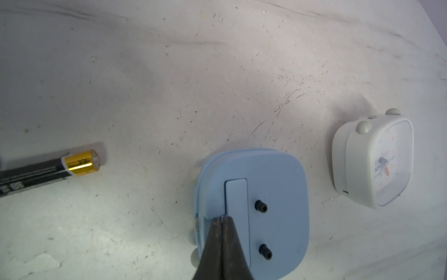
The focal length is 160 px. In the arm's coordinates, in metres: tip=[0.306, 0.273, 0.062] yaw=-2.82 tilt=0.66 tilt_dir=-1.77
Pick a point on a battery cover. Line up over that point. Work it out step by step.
Battery cover: pixel (236, 194)
Where the gripper would land: (203, 204)
Gap right in the picture ≈ 0.010 m
Gap up in the picture ≈ 0.015 m
Picture right, in the arm's axes = (cos(yaw), sin(yaw)) = (cos(-2.82), sin(-2.82)) = (-0.949, -0.316)
Picture up, in the arm's axes = (-sin(yaw), cos(yaw)) = (0.316, -0.949)
Move = gap right * picture right + gap up * picture up = 0.010 * (-0.949, -0.316) + 0.015 * (0.316, -0.949) = (-0.005, -0.017) m
New position = tip + move = (0.306, 0.273) + (-0.005, -0.017) = (0.301, 0.256) m
Length of the move = sqrt((-0.005)^2 + (-0.017)^2) = 0.018 m
Lined up before moving (within 0.02 m)? 0.018 < 0.02, so yes
